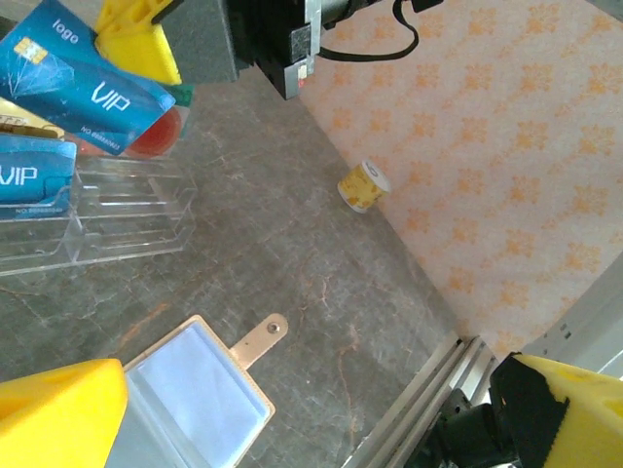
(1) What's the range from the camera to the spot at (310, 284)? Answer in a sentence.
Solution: Relative to the camera, the spot at (310, 284) sits at a depth of 45.9 cm.
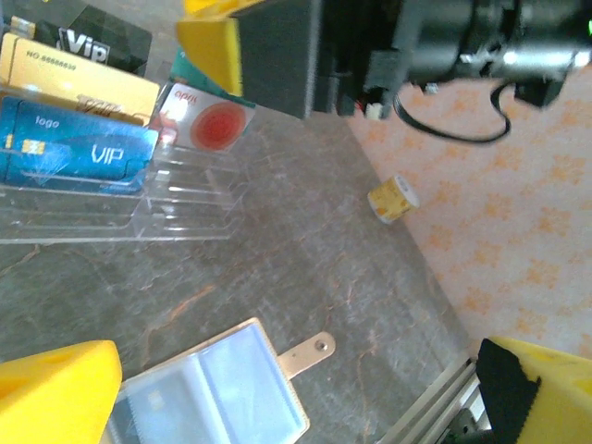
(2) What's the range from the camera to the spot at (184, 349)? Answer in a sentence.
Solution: Relative to the camera, the spot at (184, 349) sits at a depth of 27.2 cm.
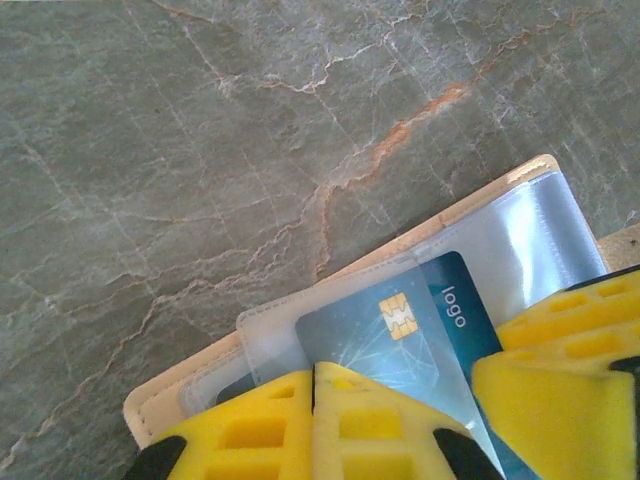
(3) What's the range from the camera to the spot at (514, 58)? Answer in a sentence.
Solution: Relative to the camera, the spot at (514, 58) sits at a depth of 15.9 cm.
